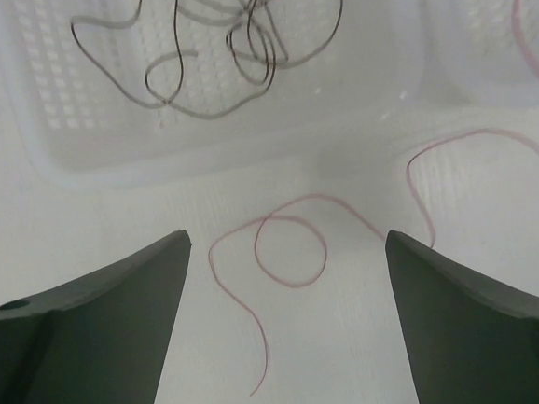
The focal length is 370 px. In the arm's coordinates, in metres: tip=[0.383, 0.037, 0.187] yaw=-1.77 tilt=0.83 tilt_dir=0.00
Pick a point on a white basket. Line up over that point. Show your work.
White basket: at (89, 139)
Going straight down, the gripper lands at: (329, 205)
Offset right in the image ≈ -0.178 m
Offset up in the image ≈ 0.056 m
Image right, in the arm's axes = (cos(yaw), sin(yaw)) = (cos(-1.77), sin(-1.77)) = (-0.198, -0.980)
Image up, in the arm's axes = (-sin(yaw), cos(yaw)) = (0.980, -0.198)
Move = offset right · image right + offset up · image up = -0.178 · (-0.198, -0.980) + 0.056 · (0.980, -0.198) = (0.090, 0.163) m
Target = tip + move = (0.383, 0.037) + (0.090, 0.163) = (0.473, 0.200) m
Length of the move = √(0.090² + 0.163²) = 0.186 m
Lined up before moving (within 0.02 m)? 0.186 ≥ 0.02, so no
